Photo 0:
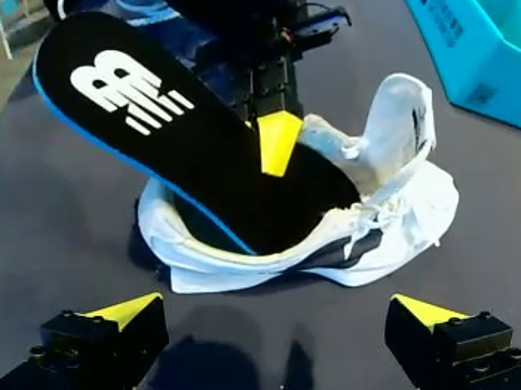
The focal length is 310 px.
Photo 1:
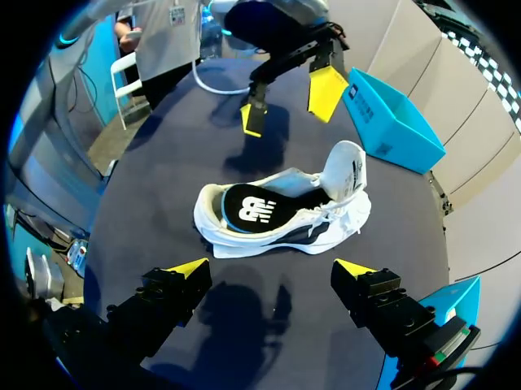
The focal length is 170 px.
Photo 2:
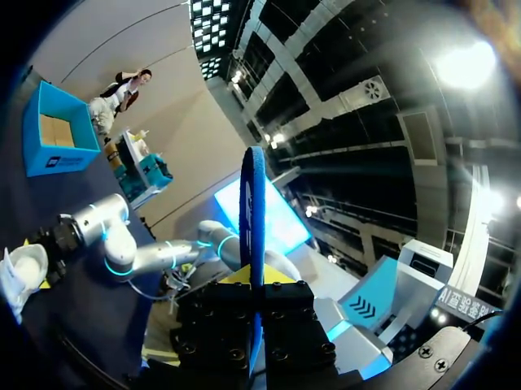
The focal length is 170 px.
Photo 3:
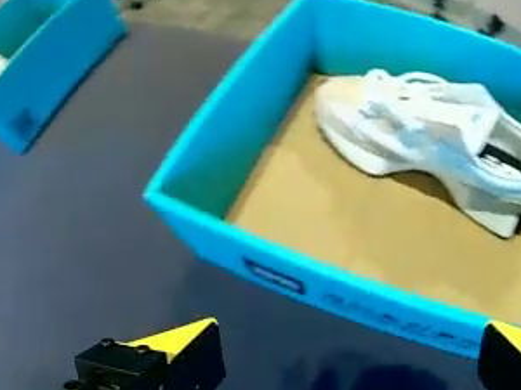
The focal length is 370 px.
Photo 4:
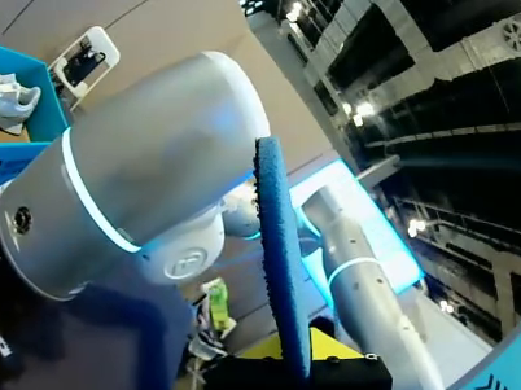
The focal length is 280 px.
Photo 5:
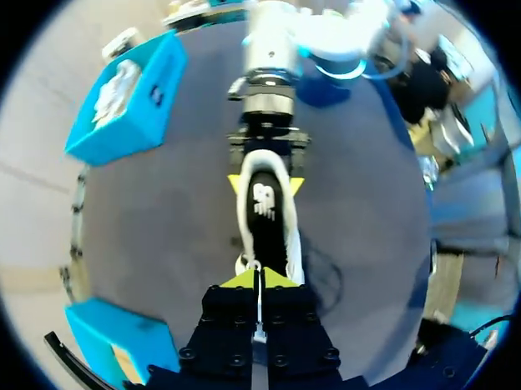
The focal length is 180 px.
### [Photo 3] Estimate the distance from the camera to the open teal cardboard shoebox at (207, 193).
358 mm

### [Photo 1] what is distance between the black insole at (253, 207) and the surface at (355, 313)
155 mm

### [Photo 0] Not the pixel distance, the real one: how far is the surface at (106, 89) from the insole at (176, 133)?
40 mm

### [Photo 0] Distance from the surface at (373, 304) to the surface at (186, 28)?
420 mm

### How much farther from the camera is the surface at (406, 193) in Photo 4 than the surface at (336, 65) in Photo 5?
6990 mm

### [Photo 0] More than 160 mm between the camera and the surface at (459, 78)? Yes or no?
Yes

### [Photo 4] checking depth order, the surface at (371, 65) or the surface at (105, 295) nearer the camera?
The surface at (105, 295)

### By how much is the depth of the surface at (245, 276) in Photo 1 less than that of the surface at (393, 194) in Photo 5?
66 mm

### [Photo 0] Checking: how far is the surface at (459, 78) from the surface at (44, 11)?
2407 mm

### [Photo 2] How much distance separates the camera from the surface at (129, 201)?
1417 mm

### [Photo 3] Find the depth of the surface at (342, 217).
388 mm

